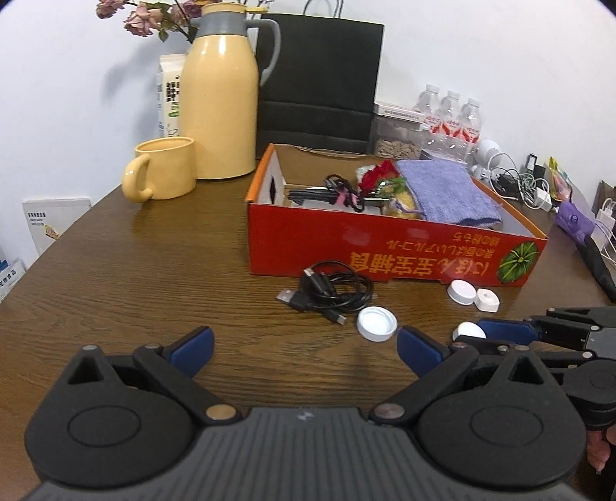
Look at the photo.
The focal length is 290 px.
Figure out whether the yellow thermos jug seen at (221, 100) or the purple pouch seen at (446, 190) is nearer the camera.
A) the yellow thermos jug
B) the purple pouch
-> B
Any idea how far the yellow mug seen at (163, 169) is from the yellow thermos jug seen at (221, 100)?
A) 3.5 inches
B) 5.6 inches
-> B
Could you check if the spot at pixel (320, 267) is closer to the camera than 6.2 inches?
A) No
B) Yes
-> A
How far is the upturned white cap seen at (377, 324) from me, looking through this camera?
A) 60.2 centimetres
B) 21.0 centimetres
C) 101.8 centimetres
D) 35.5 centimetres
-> B
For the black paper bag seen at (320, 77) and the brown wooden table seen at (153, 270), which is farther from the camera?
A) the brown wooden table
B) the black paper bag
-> B
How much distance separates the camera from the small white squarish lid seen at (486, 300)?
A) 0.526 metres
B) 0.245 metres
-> B
